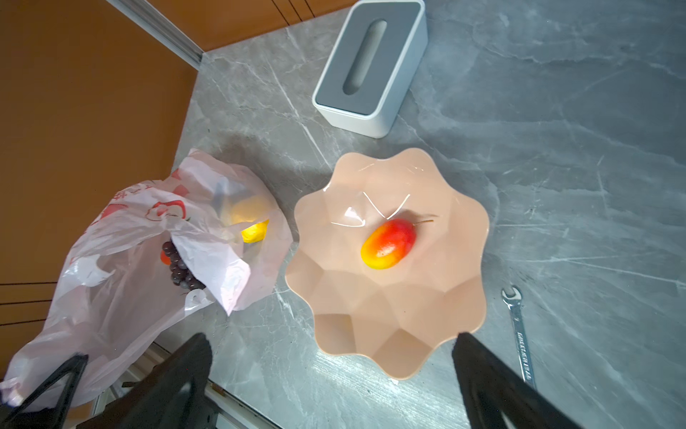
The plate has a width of 24.0 centimetres.
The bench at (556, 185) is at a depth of 27.9 centimetres.
